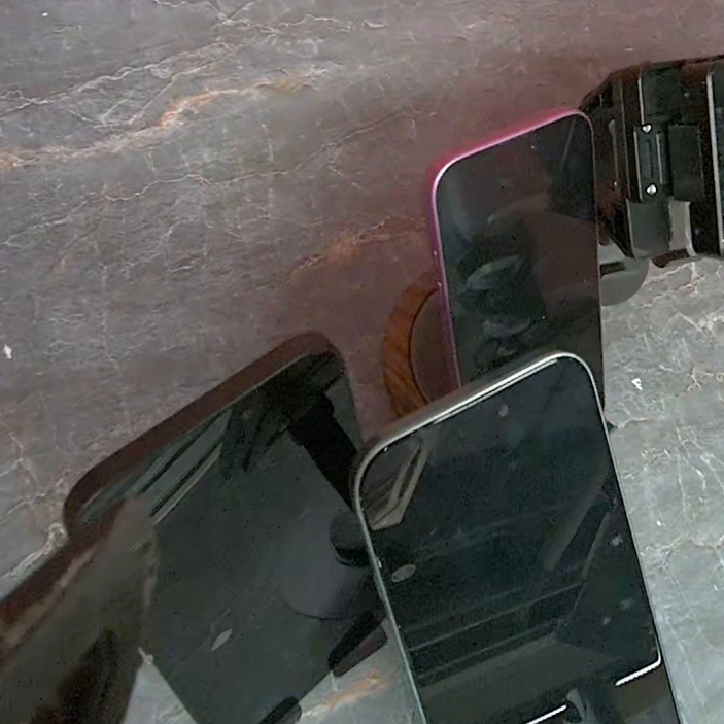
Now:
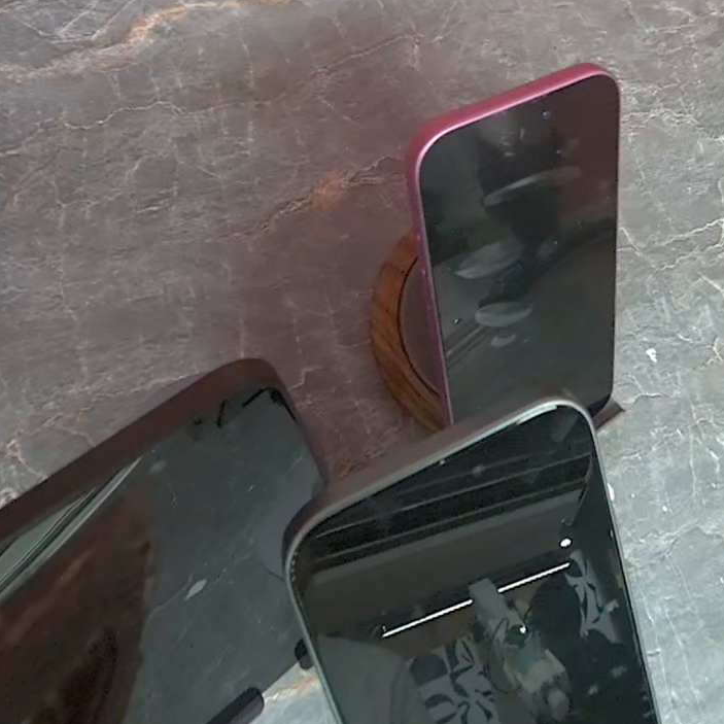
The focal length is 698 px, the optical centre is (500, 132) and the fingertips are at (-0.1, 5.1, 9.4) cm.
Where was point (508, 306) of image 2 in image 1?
[510, 319]
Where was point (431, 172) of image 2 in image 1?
[443, 196]
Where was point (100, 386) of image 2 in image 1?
[140, 427]
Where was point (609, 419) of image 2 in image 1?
[608, 430]
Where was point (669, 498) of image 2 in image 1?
[662, 514]
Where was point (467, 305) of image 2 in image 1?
[475, 316]
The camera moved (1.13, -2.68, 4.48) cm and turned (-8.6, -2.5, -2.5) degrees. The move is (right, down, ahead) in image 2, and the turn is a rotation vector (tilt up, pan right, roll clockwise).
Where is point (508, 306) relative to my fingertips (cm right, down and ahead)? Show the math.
In image 1: (510, 319)
Lens distortion: small
Without the rotation = (510, 319) rotated by (8.6, 2.5, 2.5) degrees = (534, 211)
Parallax in y = 211 - 306 = -95 px
Pixels from centre = 211 - 132 = 79 px
Depth = (focal length × move down - pixels from centre × move ahead) / parallax = (698 × (-2.68) - 79 × 4.48) / (-95) = (-1870.64 - 353.92) / (-95) = -2224.56 / (-95) = 23.4 cm
Right of the camera ≈ 0.3 cm
Down from the camera ≈ 5.5 cm
From the fingertips = (right, down, depth) - fingertips = (0.3, 5.5, 23.4) - (-0.1, 5.1, 9.4) = (0.4, 0.4, 14.0) cm
If I closed now, would that point be between the fingertips? no
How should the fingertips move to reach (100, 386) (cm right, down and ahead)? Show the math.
In image 1: (140, 427)
Lens distortion: small
Without the rotation = (140, 427) rotated by (8.6, 2.5, 2.5) degrees = (184, 291)
Parallax in y = 291 - 386 = -95 px
Pixels from centre = 291 - 132 = 159 px
Depth = (focal length × move down - pixels from centre × move ahead) / parallax = (698 × (-2.68) - 159 × 4.48) / (-95) = (-1870.64 - 712.32) / (-95) = -2582.96 / (-95) = 27.2 cm
Right of the camera ≈ -15.6 cm
Down from the camera ≈ 9.3 cm
From the fingertips = (right, down, depth) - fingertips = (-15.6, 9.3, 27.2) - (-0.1, 5.1, 9.4) = (-15.5, 4.2, 17.8) cm
If I closed now, would that point be between the fingertips? no
